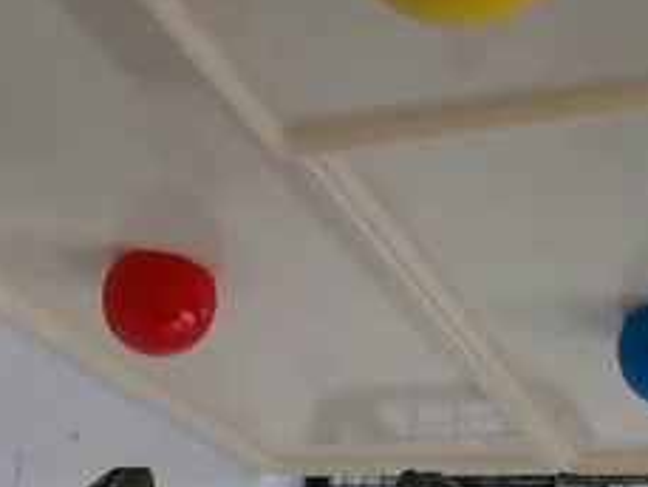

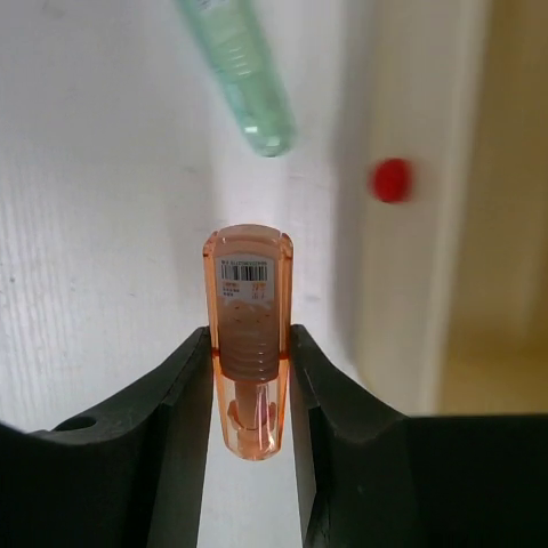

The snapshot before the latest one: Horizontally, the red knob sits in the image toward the left.
